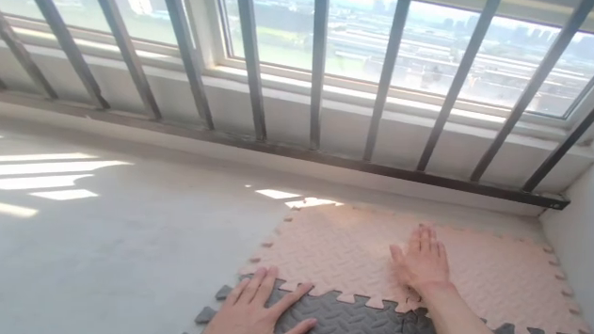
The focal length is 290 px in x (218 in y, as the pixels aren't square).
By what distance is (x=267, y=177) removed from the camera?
2.628 feet

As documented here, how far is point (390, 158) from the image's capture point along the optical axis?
0.631 m

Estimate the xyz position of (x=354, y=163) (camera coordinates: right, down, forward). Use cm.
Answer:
(12.9, -1.3, 67.9)

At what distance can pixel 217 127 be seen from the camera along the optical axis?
30.52 inches

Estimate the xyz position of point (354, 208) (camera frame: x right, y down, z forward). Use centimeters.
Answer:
(12.8, 12.1, 65.3)

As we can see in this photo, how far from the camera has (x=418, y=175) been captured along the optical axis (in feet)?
2.016

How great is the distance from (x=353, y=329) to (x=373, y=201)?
0.399 meters

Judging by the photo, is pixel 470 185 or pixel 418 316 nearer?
pixel 418 316

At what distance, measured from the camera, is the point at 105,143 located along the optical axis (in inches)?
36.11

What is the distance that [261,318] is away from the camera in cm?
36.9

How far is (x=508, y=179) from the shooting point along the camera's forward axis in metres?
0.587

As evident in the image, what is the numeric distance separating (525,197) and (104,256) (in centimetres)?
81.4

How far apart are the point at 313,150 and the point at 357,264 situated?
347 millimetres

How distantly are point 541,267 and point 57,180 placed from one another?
1.029 metres

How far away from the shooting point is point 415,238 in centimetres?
50.0

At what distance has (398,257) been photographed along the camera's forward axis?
457 millimetres

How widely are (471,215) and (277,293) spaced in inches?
19.45

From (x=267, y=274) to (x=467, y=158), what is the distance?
0.509 meters

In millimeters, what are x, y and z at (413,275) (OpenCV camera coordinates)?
(173, 215, 391)
